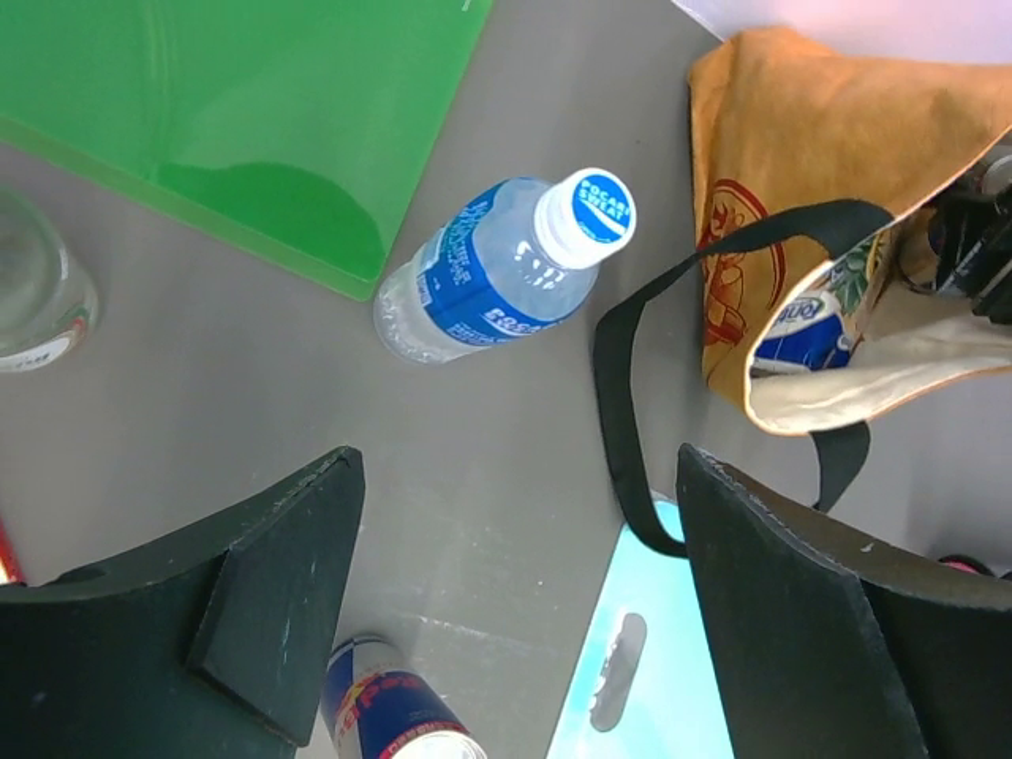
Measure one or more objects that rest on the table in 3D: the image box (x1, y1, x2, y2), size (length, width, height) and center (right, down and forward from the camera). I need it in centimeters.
1. plastic water bottle: [373, 169, 637, 364], [5.7, 4.6, 20.6], [-1.9, -4.3, 29.8] cm

